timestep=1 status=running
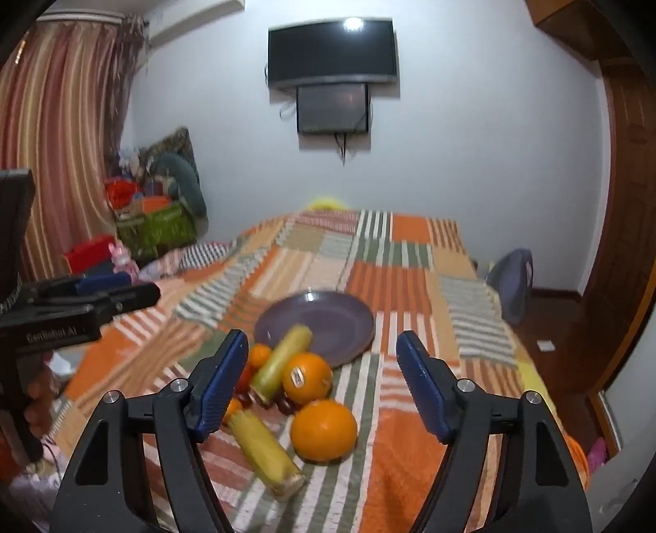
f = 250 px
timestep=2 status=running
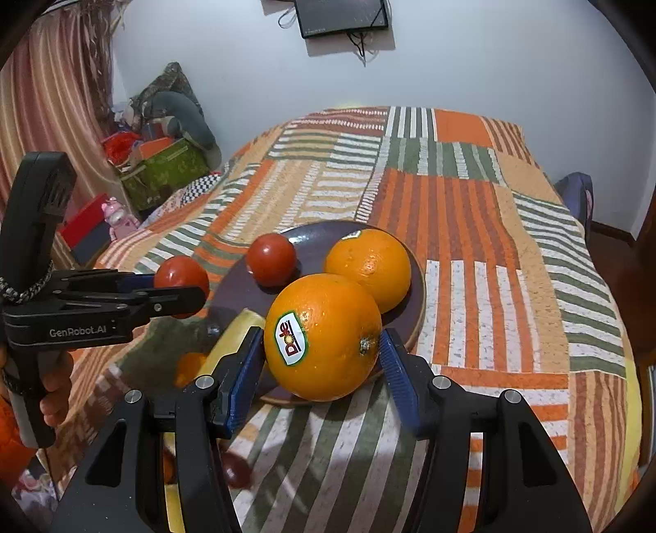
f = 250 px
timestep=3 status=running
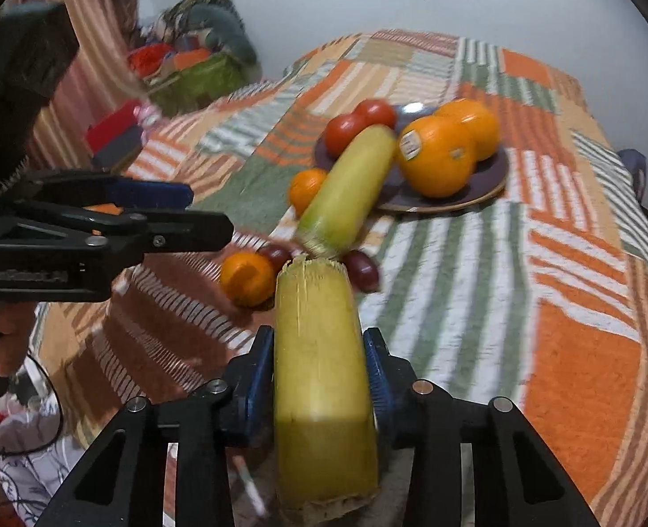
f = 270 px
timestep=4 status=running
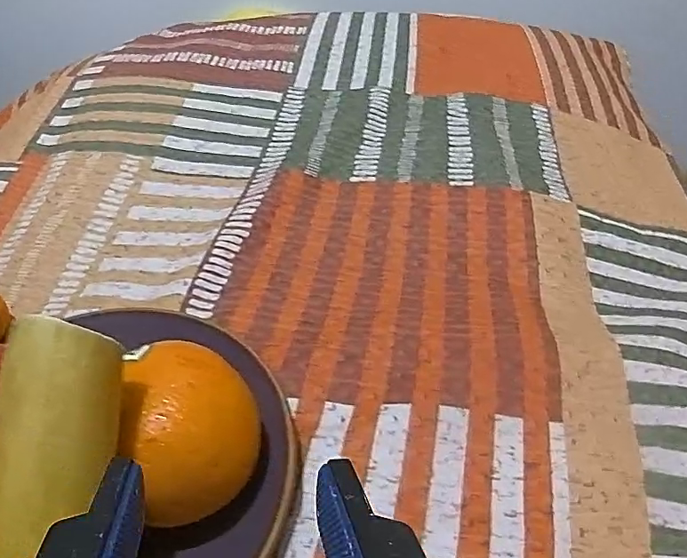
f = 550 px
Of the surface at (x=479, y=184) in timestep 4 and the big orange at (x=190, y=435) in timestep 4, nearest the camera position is the big orange at (x=190, y=435) in timestep 4.
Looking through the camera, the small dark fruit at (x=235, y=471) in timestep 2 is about 4.5 inches away.
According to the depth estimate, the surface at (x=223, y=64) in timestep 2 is 38.4 inches from the camera.
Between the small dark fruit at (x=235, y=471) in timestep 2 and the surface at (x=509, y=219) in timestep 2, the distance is 14.9 inches.
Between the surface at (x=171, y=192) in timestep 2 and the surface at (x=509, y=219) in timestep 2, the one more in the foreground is the surface at (x=509, y=219) in timestep 2.
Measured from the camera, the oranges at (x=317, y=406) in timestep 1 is 8.6 inches away.
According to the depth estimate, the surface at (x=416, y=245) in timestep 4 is 12.4 inches from the camera.
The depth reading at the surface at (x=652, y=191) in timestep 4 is 14.7 inches.
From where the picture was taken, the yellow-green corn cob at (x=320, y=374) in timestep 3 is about 3.4 inches away.
